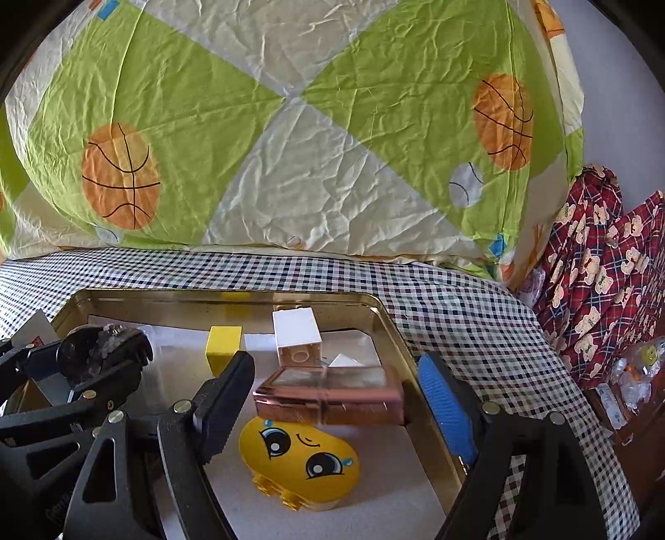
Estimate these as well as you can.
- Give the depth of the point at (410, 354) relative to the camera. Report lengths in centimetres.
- 15.6 centimetres
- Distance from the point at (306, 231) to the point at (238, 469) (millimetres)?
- 278 millimetres
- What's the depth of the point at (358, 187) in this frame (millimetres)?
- 299 millimetres
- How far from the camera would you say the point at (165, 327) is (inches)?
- 7.6 inches
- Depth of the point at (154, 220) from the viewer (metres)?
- 0.276 metres
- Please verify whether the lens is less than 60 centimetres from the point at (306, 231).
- yes
